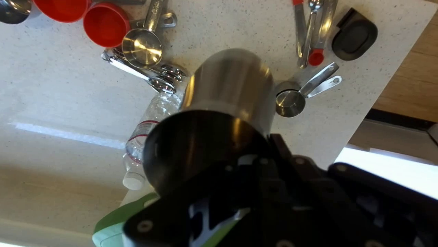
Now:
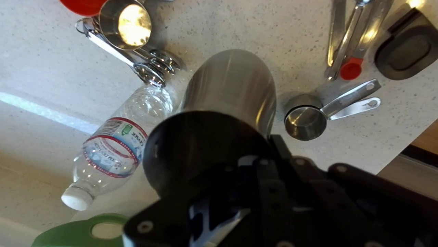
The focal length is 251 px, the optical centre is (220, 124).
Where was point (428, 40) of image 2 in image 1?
[366, 29]
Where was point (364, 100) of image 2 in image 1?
[329, 78]
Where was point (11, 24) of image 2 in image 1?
[43, 61]
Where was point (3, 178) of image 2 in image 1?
[39, 194]
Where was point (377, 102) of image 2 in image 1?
[339, 79]
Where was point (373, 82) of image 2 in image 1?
[333, 65]
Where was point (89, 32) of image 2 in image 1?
[111, 58]
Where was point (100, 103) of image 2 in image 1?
[122, 114]
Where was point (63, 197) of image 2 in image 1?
[124, 180]
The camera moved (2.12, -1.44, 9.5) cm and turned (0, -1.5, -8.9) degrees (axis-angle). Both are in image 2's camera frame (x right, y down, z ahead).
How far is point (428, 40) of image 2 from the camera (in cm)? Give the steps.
Same point in image 1: (366, 29)
Lens distortion: small
Without the rotation = (366, 29) rotated by (0, 1.5, 8.9) degrees = (388, 52)
Disparity in x = 388 - 428 = -40 px
Pixels from centre = 388 - 220 = 168 px
Depth = (focal length · move right - pixels from centre · move ahead) / disparity = (251 · 2.12 - 168 · 9.5) / (-40) = (532.12 - 1596) / (-40) = -1063.88 / (-40) = 26.6 cm
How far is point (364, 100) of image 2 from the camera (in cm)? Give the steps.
Same point in image 1: (329, 78)
Lens distortion: small
Without the rotation = (329, 78) rotated by (0, 1.5, 8.9) degrees = (343, 96)
Disparity in x = 343 - 364 = -21 px
Pixels from centre = 343 - 220 = 123 px
Depth = (focal length · move right - pixels from centre · move ahead) / disparity = (251 · 2.12 - 123 · 9.5) / (-21) = (532.12 - 1168.5) / (-21) = -636.38 / (-21) = 30.3 cm
